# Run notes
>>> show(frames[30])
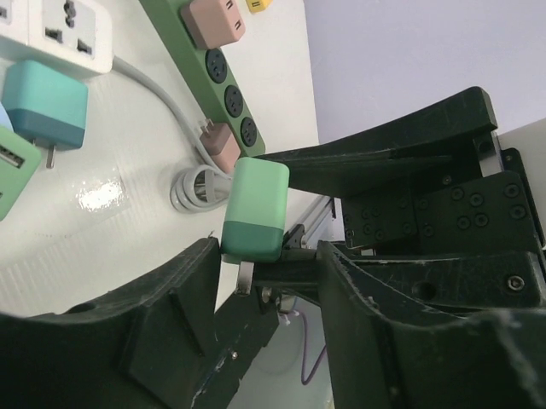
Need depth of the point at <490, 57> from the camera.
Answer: 586 mm
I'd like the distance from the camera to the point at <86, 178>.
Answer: 254 mm
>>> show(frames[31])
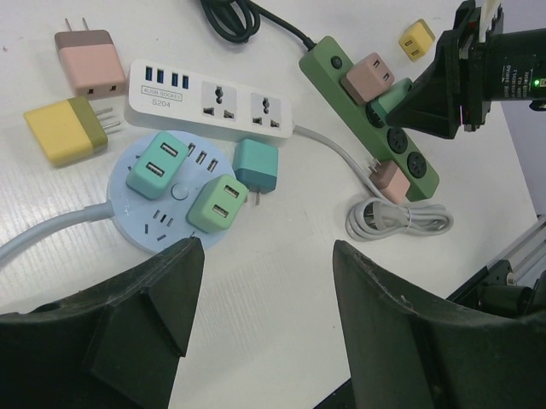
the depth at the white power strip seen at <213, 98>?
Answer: 305 mm
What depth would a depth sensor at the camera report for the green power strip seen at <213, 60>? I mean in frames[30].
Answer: 342 mm
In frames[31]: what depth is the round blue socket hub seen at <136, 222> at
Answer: 261 mm
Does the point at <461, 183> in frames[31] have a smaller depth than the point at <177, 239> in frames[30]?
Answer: no
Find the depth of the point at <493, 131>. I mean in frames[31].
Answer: 600 mm
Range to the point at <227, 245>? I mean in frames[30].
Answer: 143 mm
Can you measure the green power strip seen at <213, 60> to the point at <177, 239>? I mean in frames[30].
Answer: 189 mm
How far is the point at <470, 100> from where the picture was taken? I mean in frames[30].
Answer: 153 mm
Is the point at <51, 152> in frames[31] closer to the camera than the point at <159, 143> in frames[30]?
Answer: yes
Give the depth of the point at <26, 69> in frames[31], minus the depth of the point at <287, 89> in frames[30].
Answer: -316 mm
